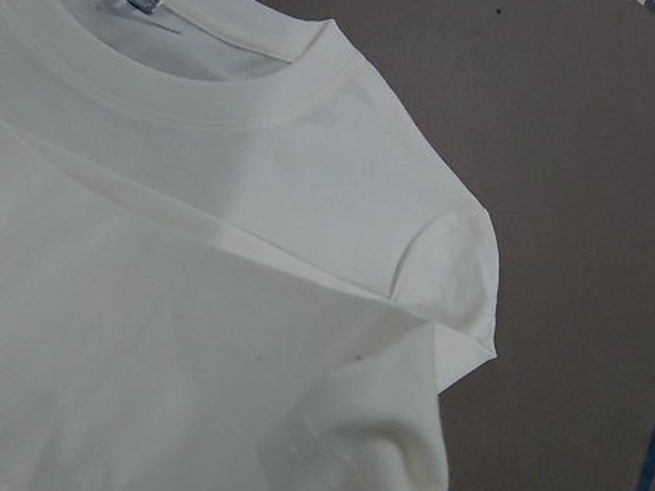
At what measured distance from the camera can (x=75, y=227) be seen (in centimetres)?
31.4

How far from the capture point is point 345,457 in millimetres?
175

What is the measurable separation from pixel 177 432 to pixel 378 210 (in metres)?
0.152

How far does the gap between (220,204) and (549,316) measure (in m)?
0.202

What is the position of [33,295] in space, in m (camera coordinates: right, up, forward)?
(-0.126, -0.022, 0.302)

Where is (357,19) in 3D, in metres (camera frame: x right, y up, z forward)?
(0.017, 0.125, 0.379)

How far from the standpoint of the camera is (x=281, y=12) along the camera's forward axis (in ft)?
1.194

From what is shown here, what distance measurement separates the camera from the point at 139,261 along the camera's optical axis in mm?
320

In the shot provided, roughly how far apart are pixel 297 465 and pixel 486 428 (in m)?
0.211

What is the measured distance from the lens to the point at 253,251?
0.340m

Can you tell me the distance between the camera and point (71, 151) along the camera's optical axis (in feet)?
1.043

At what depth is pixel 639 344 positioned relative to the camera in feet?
1.375

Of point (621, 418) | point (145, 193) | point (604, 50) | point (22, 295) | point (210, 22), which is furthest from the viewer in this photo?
point (604, 50)

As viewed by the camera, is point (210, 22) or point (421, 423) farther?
point (210, 22)

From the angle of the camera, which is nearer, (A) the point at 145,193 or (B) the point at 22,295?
(B) the point at 22,295

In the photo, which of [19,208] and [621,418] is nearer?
[19,208]

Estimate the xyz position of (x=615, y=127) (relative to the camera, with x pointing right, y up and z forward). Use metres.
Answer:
(0.187, 0.077, 0.437)

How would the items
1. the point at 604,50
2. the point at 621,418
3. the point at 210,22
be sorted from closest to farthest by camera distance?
1. the point at 210,22
2. the point at 621,418
3. the point at 604,50

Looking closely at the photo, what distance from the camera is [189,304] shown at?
322 millimetres

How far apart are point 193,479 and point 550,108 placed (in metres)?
0.297

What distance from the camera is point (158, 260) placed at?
32.4 cm

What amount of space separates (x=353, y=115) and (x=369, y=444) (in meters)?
0.233
